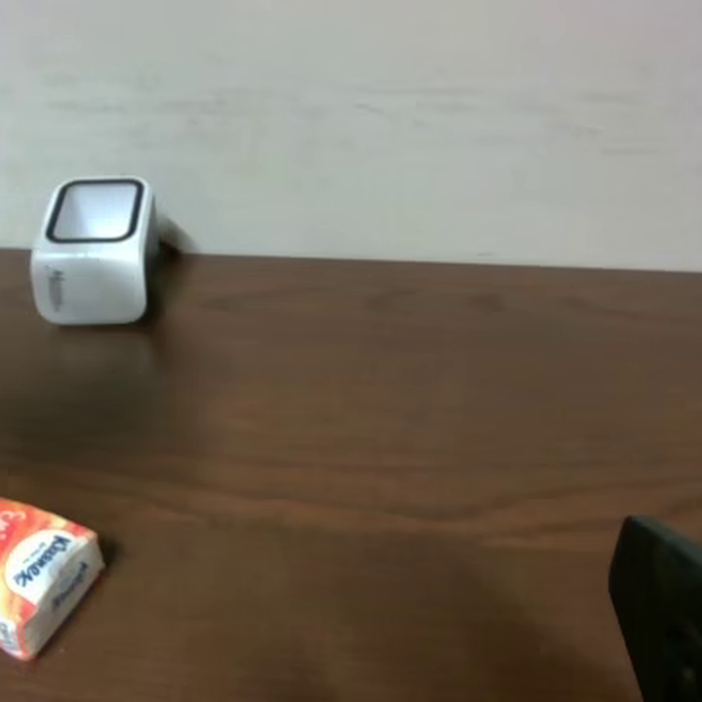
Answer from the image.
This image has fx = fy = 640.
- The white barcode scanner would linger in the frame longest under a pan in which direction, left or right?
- Left.
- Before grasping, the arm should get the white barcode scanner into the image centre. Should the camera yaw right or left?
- Left.
